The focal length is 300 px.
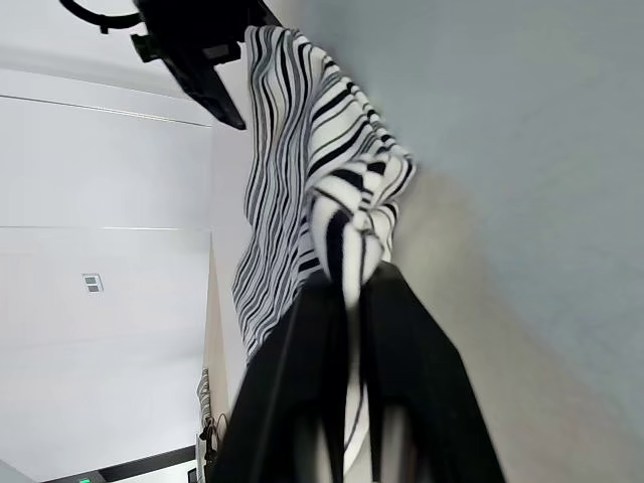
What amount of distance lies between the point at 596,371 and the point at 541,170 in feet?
0.166

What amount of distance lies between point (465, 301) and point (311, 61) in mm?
146

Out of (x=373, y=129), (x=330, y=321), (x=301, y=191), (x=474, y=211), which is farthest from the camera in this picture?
(x=301, y=191)

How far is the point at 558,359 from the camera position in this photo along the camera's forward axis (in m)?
0.077

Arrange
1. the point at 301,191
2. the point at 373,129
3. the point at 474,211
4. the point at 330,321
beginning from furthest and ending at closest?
the point at 301,191 → the point at 373,129 → the point at 474,211 → the point at 330,321

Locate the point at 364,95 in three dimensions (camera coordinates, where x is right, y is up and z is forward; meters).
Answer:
(0.014, 0.076, 0.143)

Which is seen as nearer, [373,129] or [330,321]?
[330,321]

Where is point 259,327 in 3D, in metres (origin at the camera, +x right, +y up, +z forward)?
(-0.060, -0.056, 0.242)

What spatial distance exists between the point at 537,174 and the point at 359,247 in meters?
0.052

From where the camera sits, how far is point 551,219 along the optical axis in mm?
78

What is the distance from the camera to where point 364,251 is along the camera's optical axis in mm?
73

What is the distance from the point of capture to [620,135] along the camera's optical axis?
6.7 centimetres

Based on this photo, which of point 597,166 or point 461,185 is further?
point 461,185

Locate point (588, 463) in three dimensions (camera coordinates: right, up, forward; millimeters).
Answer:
(60, -49, 71)

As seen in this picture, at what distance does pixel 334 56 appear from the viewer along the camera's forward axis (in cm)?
17.1

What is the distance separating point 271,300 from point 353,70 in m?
0.155

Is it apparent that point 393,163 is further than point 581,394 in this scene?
Yes

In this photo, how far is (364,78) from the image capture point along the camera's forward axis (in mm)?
145

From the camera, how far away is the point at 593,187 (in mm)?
71

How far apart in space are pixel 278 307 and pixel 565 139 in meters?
0.177

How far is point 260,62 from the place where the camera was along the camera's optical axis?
0.642 ft

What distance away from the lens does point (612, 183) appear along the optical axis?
0.224 ft
